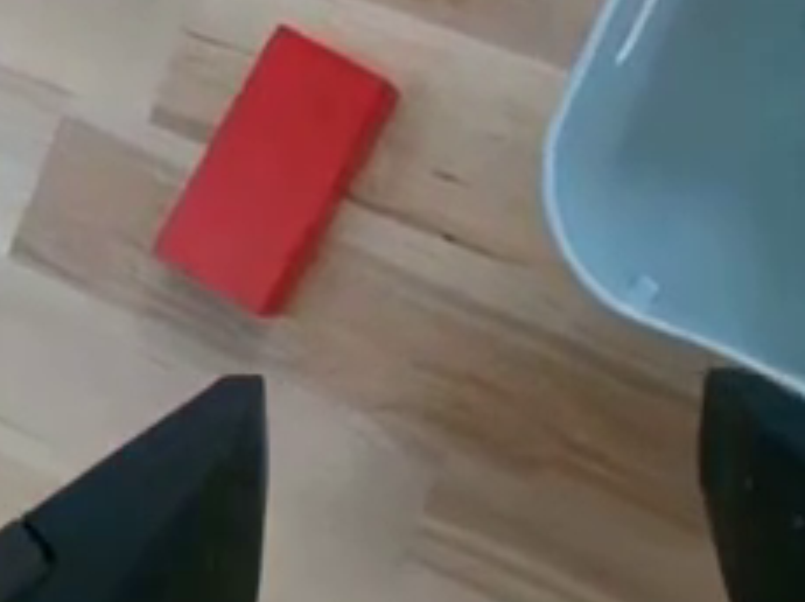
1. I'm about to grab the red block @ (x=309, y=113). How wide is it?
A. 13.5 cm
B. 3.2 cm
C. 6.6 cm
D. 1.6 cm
B
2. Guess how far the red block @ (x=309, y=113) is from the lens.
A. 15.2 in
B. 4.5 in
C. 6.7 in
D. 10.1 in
D
